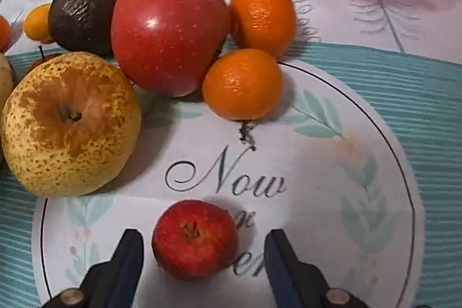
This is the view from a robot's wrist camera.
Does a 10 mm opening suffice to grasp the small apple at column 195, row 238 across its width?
No.
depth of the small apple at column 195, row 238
4.4 in.
